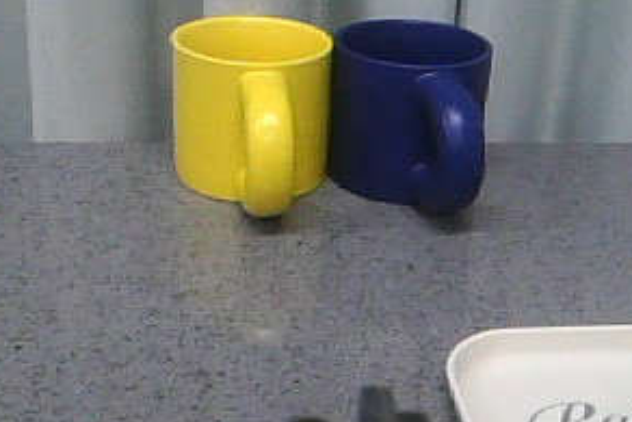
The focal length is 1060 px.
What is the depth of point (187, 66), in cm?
56.0
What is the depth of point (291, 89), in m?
0.553
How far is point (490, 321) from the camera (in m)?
0.484
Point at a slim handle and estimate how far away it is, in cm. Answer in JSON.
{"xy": [449, 178], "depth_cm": 54.7}
